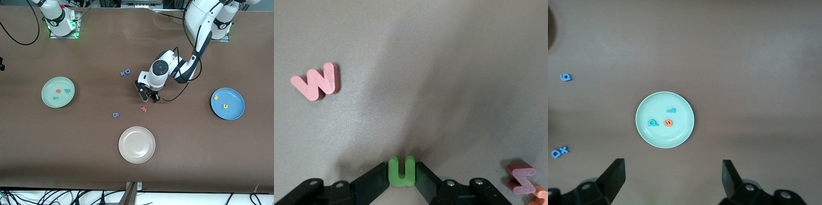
Question: Hey, is the green plate at (655, 104) within 20 cm of your fingertips right now?
A: Yes B: No
Answer: B

